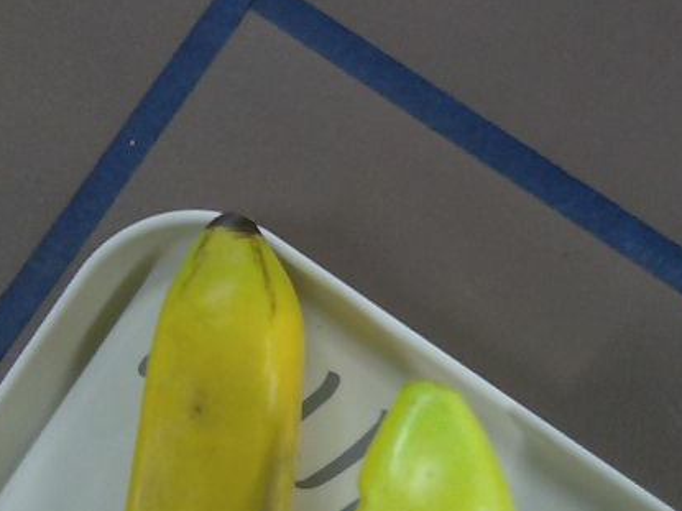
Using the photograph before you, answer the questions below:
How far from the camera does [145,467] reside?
0.155 m

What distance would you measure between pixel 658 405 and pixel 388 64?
4.31 inches

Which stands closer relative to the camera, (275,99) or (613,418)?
(613,418)

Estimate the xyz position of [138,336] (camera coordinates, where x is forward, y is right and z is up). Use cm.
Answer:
(19.6, -5.2, -2.1)

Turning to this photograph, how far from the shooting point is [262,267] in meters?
0.167

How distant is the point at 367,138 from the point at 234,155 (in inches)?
1.38

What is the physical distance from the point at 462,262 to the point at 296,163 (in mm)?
50

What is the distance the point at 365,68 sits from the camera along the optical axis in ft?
0.666

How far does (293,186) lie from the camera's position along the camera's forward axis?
0.657 feet

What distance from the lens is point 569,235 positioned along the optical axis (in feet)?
0.628

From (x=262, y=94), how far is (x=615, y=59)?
0.091 meters

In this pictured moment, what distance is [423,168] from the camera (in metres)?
0.198

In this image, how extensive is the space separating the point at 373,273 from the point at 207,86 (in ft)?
0.219

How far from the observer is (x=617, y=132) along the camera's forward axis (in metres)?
0.194

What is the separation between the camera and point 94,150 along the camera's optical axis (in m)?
0.207

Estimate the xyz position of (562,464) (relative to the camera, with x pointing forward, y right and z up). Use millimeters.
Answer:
(179, 53, -50)

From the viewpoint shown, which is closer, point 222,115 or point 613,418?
point 613,418

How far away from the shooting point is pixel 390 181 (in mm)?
198

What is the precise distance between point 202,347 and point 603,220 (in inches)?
4.09

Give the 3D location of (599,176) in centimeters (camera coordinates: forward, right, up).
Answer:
(19.3, 6.5, 2.0)
